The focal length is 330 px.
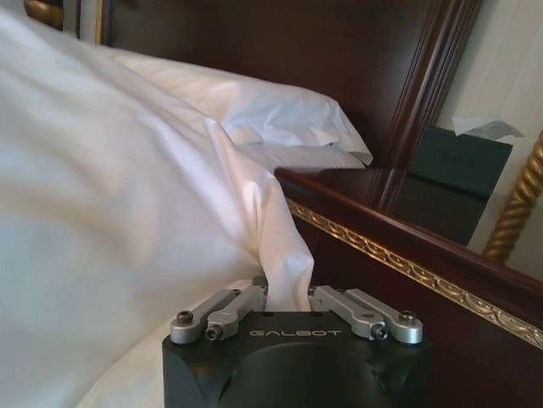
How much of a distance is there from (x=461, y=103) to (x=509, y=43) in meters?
0.160

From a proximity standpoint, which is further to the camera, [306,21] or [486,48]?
[306,21]

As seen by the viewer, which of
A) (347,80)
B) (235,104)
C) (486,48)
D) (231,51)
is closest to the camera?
(235,104)

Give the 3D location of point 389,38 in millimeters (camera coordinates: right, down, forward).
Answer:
(320, -442, 878)

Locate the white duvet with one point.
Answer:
[109,195]

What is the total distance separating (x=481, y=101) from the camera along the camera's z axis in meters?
0.849

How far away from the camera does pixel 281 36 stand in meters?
1.066

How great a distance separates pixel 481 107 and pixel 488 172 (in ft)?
0.793

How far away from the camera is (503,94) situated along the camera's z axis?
819mm

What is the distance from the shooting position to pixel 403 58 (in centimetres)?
86.8

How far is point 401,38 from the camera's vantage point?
0.861 meters

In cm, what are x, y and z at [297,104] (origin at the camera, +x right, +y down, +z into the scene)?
(6.8, -24.4, 81.1)

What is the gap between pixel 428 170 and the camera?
0.747 meters

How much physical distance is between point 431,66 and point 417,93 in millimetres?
69

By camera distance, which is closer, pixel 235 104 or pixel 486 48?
pixel 235 104

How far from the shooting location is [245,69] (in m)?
1.167

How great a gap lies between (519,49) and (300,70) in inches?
22.36

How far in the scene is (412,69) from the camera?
0.853 metres
